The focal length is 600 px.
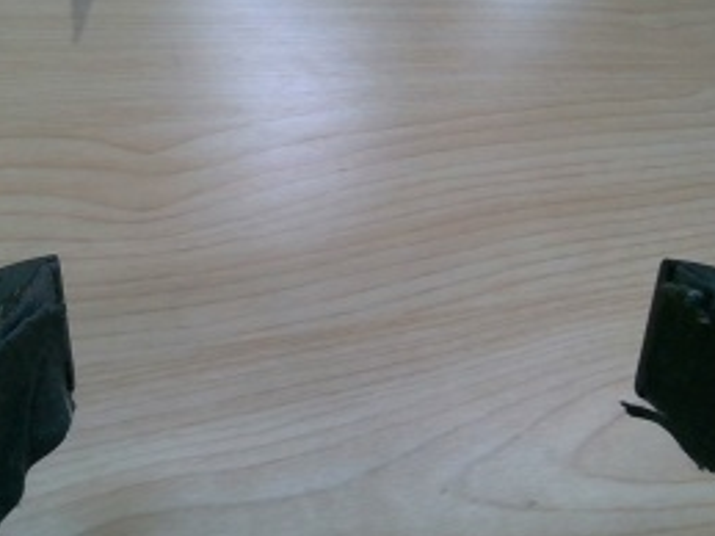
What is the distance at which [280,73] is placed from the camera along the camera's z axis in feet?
0.704

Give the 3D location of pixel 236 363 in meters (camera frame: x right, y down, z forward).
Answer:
(-0.028, 0.022, 0.133)

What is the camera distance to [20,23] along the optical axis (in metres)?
0.206

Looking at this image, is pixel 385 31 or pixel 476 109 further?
pixel 385 31

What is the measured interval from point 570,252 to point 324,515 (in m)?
0.105

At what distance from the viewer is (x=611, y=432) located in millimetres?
141

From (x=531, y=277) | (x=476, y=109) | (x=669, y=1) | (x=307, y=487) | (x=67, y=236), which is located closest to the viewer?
(x=307, y=487)

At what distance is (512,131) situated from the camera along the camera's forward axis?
214mm

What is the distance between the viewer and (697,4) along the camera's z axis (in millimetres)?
315

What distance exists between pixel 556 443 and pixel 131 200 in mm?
122

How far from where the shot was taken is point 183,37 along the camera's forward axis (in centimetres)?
21.9

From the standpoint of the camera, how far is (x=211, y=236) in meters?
0.157

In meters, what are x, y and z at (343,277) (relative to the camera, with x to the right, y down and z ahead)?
(-0.004, 0.003, 0.156)

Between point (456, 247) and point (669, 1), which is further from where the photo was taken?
point (669, 1)

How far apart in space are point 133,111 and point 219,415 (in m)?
0.110

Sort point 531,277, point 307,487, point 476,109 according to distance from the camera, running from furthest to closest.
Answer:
point 476,109
point 531,277
point 307,487

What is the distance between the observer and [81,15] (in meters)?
0.217

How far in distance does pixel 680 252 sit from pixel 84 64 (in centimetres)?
20.0

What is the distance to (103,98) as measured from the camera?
0.612 feet

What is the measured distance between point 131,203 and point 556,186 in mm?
131

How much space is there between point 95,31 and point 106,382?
5.87 inches

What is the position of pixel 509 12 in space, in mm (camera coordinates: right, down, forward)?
(67, -115, 277)
